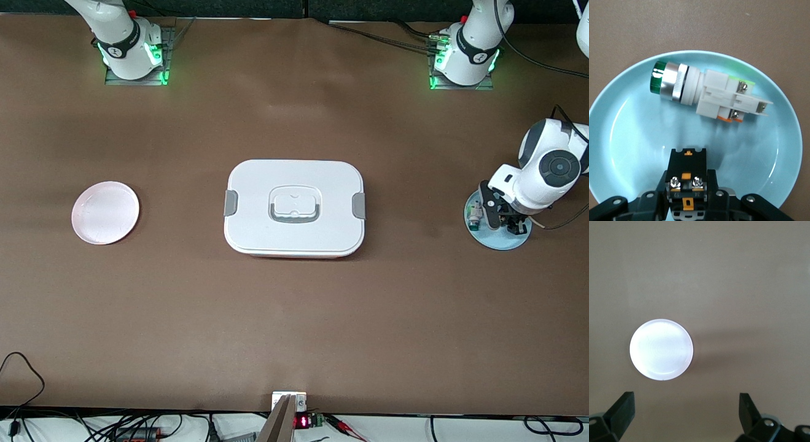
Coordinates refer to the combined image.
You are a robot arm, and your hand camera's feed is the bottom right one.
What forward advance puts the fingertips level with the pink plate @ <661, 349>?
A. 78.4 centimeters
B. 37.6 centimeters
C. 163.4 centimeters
B.
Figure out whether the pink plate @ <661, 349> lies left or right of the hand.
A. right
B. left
B.
